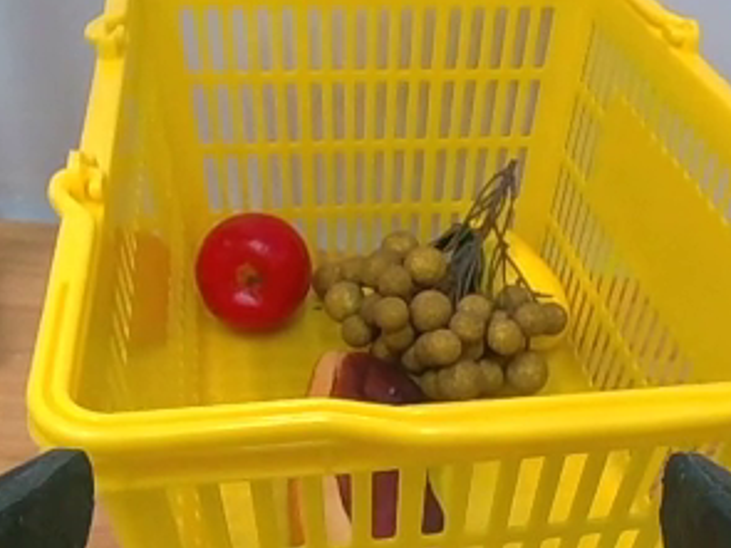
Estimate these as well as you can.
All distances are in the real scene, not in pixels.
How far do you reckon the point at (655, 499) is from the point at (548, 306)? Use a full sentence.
The estimated distance from the point at (548, 306) to the point at (655, 499) is 11.8 inches.

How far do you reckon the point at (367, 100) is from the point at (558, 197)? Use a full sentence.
The estimated distance from the point at (558, 197) to the point at (367, 100) is 6.0 inches.

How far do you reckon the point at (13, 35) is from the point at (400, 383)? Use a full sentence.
The estimated distance from the point at (400, 383) to the point at (13, 35) is 16.1 inches.

